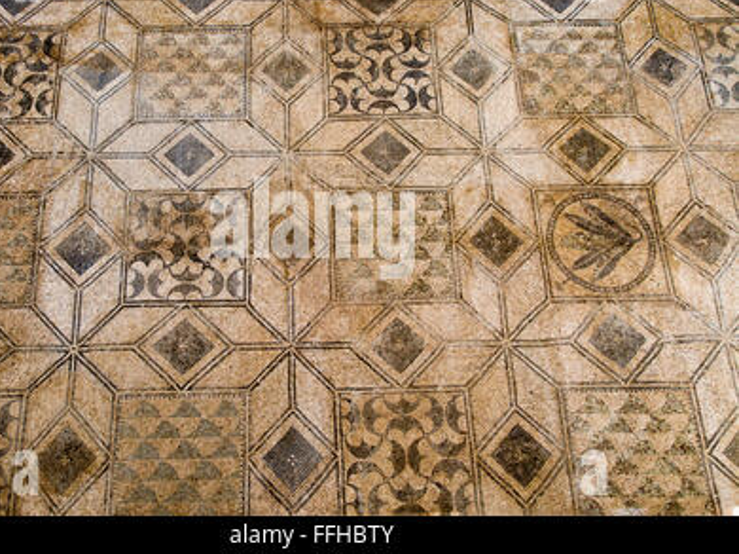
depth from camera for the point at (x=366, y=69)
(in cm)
About 563.0 centimeters.

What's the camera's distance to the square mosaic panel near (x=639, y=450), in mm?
Estimated at 4913 millimeters.

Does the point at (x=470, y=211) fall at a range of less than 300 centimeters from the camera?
No.

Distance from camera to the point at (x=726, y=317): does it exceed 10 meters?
No.

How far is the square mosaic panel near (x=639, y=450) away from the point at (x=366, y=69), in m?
That's roughly 2.228 meters.

